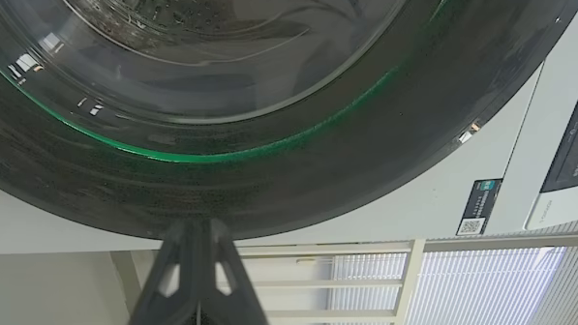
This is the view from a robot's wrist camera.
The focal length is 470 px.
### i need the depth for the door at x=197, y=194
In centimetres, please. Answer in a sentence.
It's 37.7 cm away.

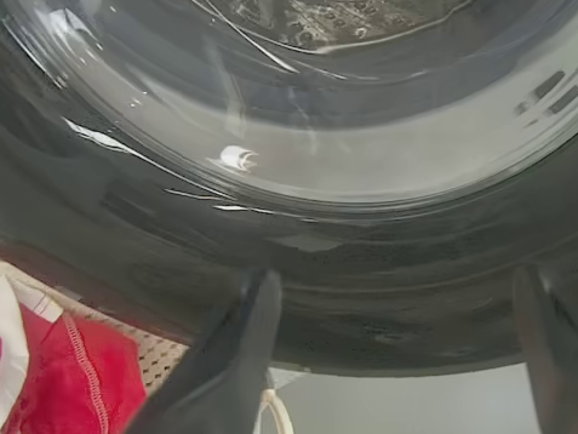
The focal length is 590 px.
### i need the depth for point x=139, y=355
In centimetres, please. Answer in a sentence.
It's 54.5 cm away.

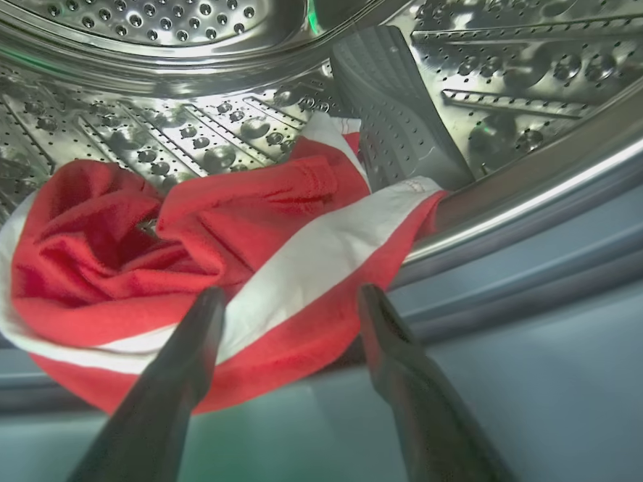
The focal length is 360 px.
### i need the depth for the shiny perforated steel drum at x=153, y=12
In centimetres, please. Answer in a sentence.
It's 31.7 cm away.

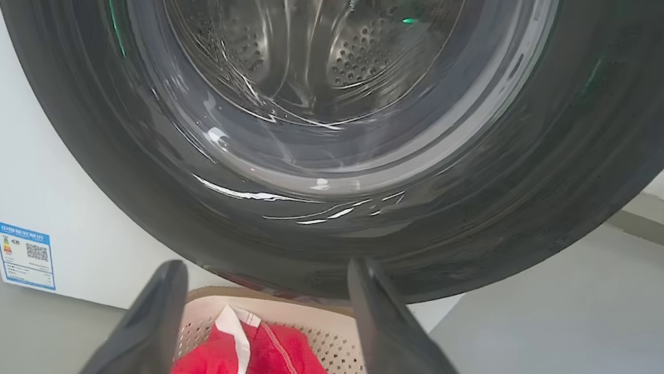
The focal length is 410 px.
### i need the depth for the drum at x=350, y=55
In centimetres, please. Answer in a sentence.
It's 42.4 cm away.

